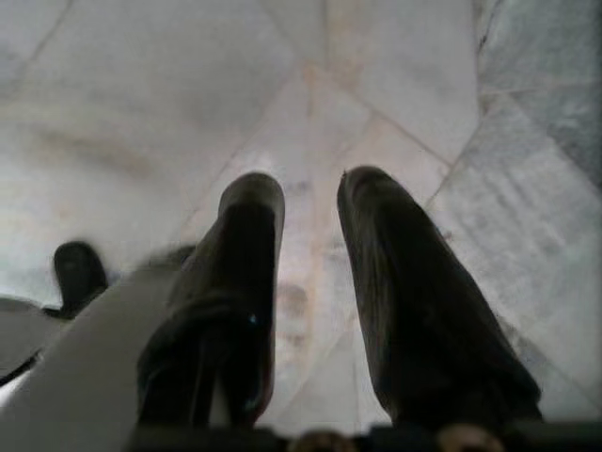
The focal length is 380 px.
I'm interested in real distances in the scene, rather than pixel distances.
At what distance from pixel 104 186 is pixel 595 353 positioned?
0.98 metres

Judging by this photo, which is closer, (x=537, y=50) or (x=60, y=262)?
(x=60, y=262)

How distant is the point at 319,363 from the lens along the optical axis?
696 millimetres

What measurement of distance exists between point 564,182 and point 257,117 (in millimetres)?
595

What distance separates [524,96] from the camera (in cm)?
70.8

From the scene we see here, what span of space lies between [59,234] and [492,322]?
27.19 inches

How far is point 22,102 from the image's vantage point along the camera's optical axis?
23.66 inches

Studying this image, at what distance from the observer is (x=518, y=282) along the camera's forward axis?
0.73m

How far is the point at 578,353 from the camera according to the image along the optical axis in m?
0.76

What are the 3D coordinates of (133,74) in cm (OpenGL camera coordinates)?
(-26.6, 23.8, -61.7)

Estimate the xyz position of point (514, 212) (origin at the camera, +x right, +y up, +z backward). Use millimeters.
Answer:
(410, 19, -719)

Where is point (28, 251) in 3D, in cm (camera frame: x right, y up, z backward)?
(-43.4, -4.7, -61.8)

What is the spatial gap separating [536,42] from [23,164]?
0.92 metres

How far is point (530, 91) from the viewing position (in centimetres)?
70.9

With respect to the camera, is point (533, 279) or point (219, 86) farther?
point (533, 279)

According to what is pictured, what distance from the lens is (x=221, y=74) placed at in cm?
63.2

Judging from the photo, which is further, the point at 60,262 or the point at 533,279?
the point at 533,279

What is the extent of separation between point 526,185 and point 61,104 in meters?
0.82

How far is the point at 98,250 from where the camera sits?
2.074ft

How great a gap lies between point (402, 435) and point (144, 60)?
2.239 feet

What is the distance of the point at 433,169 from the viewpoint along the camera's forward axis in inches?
27.22
